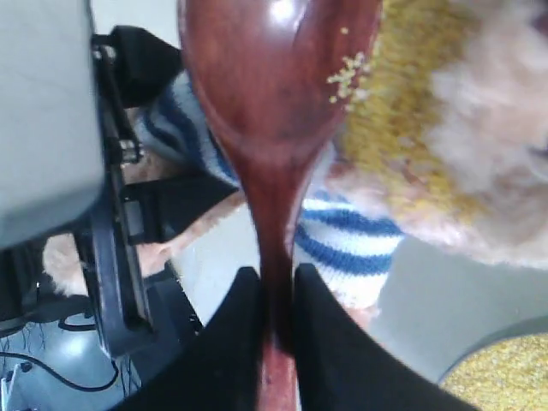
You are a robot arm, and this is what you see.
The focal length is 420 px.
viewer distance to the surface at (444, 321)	23.3 cm
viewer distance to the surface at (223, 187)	18.1 cm
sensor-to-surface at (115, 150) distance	14.8 cm
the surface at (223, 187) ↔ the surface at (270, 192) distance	8.3 cm
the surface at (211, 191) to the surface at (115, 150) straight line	4.5 cm
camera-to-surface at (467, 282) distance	22.8 cm
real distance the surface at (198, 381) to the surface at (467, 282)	20.0 cm
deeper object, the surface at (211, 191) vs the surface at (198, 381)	The surface at (211, 191)
